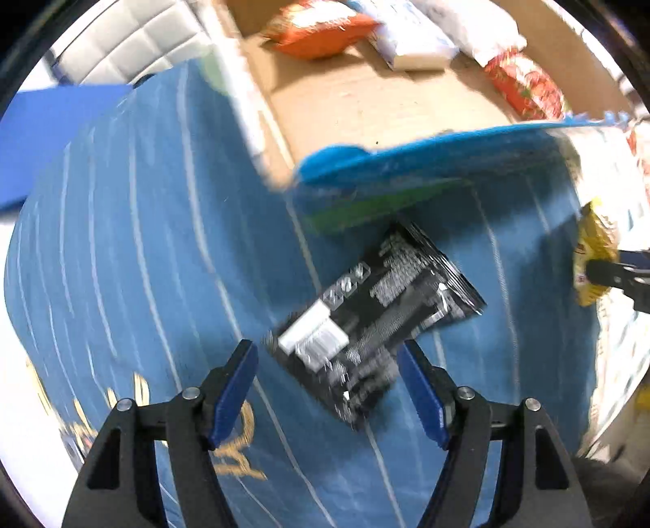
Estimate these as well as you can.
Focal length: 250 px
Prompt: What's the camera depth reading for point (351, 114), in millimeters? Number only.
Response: 165

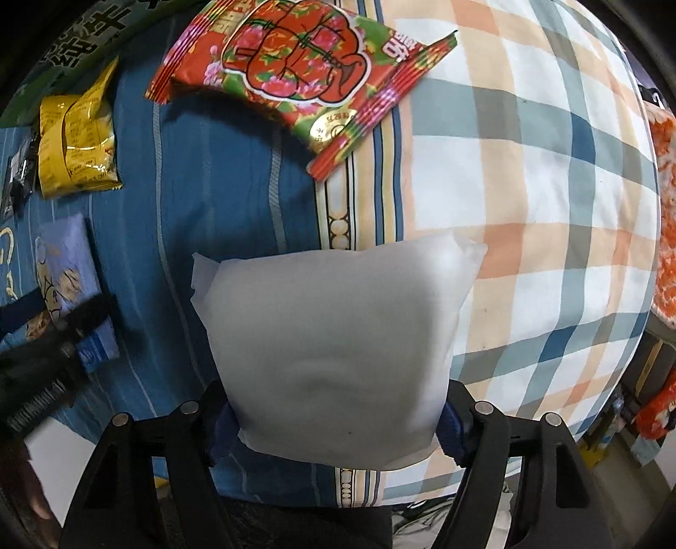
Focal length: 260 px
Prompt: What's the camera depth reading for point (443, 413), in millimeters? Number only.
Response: 81

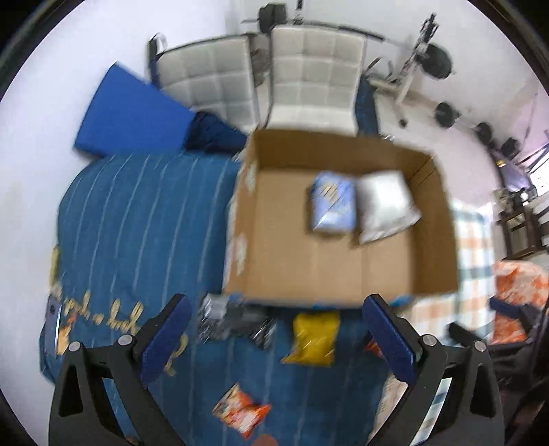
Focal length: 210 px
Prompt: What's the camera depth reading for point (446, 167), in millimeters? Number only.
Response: 1287

